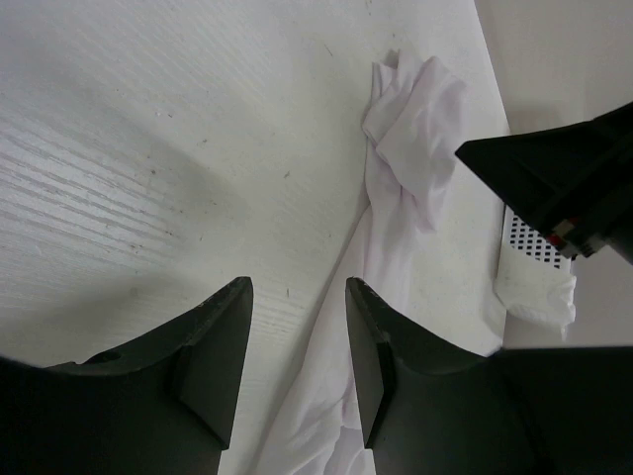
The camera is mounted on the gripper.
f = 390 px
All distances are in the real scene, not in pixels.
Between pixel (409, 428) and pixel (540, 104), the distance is 75 centimeters.
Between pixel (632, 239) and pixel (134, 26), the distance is 26 centimeters.
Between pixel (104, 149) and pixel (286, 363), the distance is 14 centimeters.
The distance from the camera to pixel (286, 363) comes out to 22 centimeters.
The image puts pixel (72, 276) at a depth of 13 centimeters.
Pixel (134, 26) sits 14 centimeters from the camera.
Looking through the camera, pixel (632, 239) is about 21 centimeters away.
